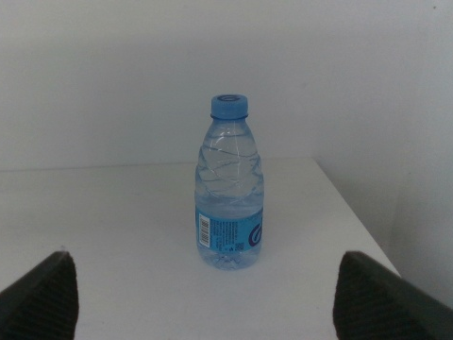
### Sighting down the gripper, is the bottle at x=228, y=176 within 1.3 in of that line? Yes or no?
no

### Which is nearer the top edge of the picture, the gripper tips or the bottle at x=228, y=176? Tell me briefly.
The bottle at x=228, y=176 is nearer the top of the picture than the gripper tips.

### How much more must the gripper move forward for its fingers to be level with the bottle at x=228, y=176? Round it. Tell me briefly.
The axial distance from the jaws to the bottle at x=228, y=176 is 26 cm.

